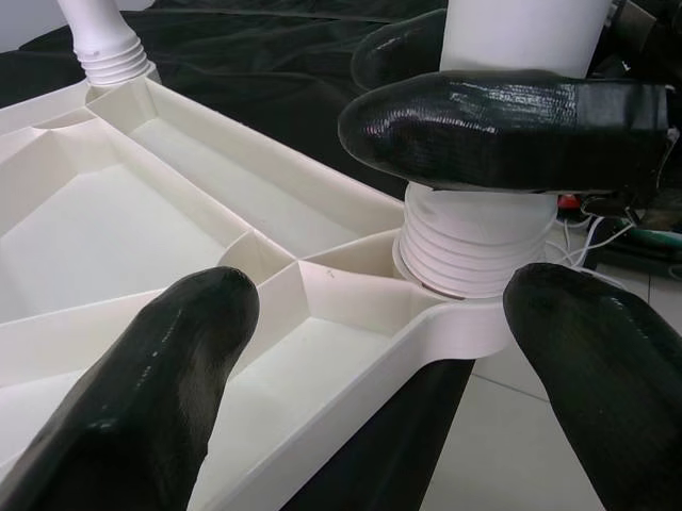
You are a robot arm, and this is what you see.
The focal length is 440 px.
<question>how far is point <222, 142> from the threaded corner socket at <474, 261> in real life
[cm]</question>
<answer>around 21.0 cm</answer>
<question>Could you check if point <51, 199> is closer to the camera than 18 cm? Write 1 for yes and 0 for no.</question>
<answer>0</answer>
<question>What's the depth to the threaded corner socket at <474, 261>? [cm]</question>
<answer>around 14.6 cm</answer>
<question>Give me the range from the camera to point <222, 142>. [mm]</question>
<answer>around 293 mm</answer>
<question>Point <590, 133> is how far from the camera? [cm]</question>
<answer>around 8.3 cm</answer>
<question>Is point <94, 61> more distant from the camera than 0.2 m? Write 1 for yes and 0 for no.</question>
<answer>1</answer>
